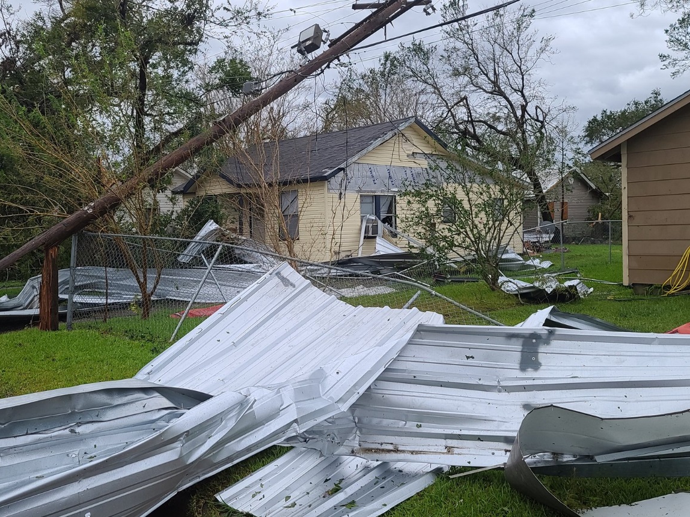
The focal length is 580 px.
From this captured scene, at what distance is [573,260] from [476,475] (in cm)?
1635

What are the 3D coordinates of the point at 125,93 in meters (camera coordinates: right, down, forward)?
(-3.25, -2.45, 8.38)

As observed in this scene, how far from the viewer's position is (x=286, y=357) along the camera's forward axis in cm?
409

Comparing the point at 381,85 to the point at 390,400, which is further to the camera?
the point at 381,85

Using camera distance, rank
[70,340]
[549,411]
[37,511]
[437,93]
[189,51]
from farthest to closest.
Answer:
1. [437,93]
2. [189,51]
3. [70,340]
4. [549,411]
5. [37,511]

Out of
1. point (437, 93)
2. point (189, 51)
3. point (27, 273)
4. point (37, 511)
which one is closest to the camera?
point (37, 511)

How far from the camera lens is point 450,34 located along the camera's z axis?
26.8m

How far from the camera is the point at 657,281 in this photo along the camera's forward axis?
33.4 feet

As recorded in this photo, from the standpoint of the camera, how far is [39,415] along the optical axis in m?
2.61

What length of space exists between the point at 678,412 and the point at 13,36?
16103 mm

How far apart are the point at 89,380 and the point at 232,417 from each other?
10.1 feet

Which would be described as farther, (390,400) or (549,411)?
(390,400)

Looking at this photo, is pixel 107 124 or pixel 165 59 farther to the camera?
pixel 165 59

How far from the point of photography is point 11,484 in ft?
7.26

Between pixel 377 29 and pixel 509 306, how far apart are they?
5.54 meters

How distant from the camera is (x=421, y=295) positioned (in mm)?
10091

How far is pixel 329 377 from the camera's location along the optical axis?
11.1ft

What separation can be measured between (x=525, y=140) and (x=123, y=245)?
861cm

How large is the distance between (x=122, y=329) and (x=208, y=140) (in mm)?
3403

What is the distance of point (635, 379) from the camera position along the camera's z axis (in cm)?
333

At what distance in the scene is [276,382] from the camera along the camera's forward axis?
374cm

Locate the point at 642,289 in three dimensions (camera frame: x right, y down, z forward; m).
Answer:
(5.09, 0.54, 10.44)

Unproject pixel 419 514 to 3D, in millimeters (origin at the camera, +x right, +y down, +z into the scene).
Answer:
(363, 1267, 2910)
